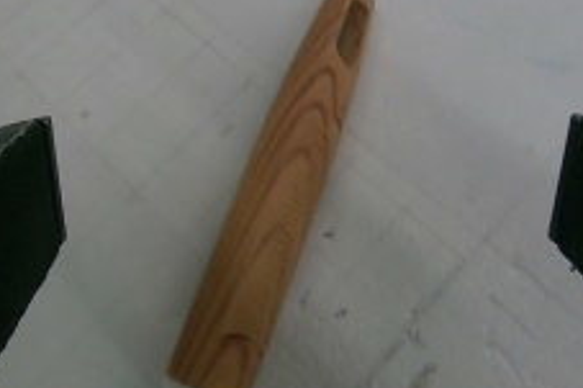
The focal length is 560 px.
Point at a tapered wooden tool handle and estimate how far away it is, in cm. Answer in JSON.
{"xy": [214, 368], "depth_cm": 11.9}
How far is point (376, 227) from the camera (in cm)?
14.9
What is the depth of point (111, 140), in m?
0.161
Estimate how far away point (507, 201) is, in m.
0.147
